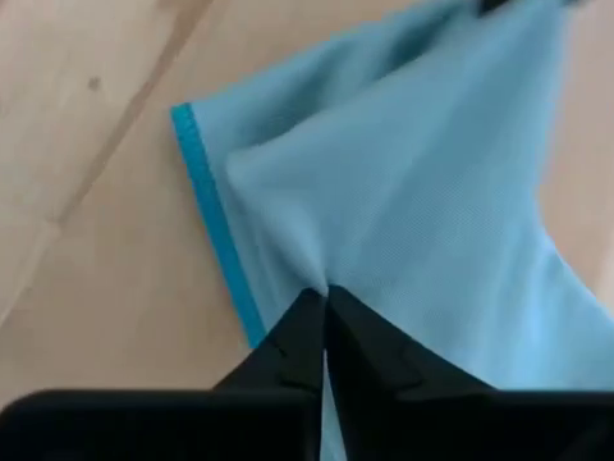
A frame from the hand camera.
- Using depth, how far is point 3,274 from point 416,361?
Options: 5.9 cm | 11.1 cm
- 11.1 cm
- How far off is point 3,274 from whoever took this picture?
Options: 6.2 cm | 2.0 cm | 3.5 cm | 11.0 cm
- 11.0 cm
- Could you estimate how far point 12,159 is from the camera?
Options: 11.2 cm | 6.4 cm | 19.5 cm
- 11.2 cm
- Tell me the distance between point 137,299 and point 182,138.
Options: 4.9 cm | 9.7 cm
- 4.9 cm
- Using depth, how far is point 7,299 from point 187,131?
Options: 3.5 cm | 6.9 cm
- 6.9 cm
